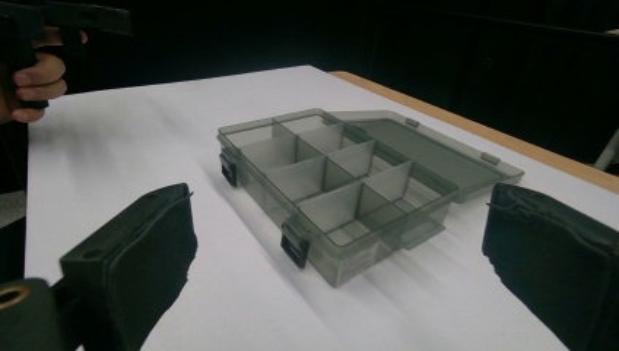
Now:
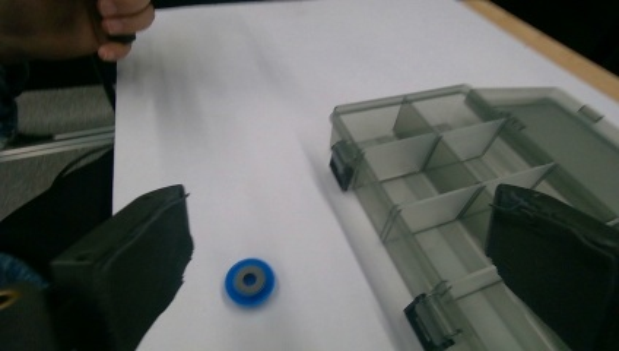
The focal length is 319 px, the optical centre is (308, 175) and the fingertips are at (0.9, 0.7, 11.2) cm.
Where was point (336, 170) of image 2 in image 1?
[227, 173]
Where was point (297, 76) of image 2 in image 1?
[195, 125]
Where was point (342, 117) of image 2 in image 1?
[227, 136]
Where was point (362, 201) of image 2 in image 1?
[251, 193]
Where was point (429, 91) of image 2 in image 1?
[292, 114]
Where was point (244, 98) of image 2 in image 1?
[150, 142]
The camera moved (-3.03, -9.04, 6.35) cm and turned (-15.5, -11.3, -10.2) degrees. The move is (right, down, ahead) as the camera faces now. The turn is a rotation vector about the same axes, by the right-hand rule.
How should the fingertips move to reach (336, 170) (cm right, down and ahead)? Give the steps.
In image 1: (227, 173)
Lens distortion: small
With the camera's turn undone = (227, 173) rotated by (15.5, 11.3, 10.2) degrees = (299, 77)
Parallax in y = 77 - 170 = -93 px
Pixels from centre = 77 - 175 = -98 px
Depth = (focal length * move down - pixels from centre * move ahead) / parallax = (319 * (-9.04) - (-98) * 6.35) / (-93) = (-2883.76 - (-622.3)) / (-93) = -2261.46 / (-93) = 24.3 cm
Right of the camera = (x - centre x) * depth / focal length = (336 - 308) * 24.3 / 319 = 2.1 cm
Down from the camera = (y - centre y) * depth / focal length = (170 - 175) * 24.3 / 319 = -0.4 cm
From the fingertips = (right, down, depth) - fingertips = (2.1, -0.4, 24.3) - (0.9, 0.7, 11.2) = (1.2, -1.1, 13.1) cm
Is that point where the fingertips would close? no
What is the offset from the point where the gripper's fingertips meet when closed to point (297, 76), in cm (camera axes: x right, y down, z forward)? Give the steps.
In image 1: (195, 125)
Lens distortion: small
With the camera's turn undone = (195, 125) rotated by (15.5, 11.3, 10.2) degrees = (274, 20)
Parallax in y = 20 - 76 = -56 px
Pixels from centre = 20 - 175 = -155 px
Depth = (focal length * move down - pixels from centre * move ahead) / parallax = (319 * (-9.04) - (-155) * 6.35) / (-56) = (-2883.76 - (-984.25)) / (-56) = -1899.51 / (-56) = 33.9 cm
Right of the camera = (x - centre x) * depth / focal length = (297 - 308) * 33.9 / 319 = -1.2 cm
Down from the camera = (y - centre y) * depth / focal length = (76 - 175) * 33.9 / 319 = -10.5 cm
From the fingertips = (right, down, depth) - fingertips = (-1.2, -10.5, 33.9) - (0.9, 0.7, 11.2) = (-2.1, -11.2, 22.7) cm
Is that point where the fingertips would close? no
